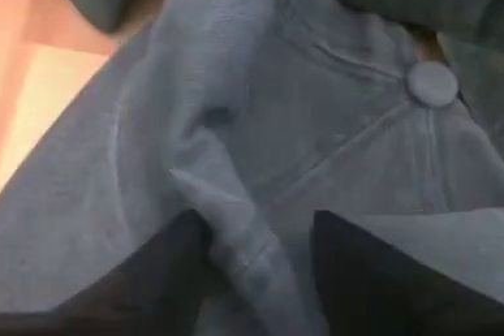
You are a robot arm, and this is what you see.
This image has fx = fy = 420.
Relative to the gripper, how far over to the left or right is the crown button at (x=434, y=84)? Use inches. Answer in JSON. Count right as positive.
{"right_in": 2.6}
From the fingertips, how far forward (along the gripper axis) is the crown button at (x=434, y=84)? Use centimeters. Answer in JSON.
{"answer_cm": 5.6}
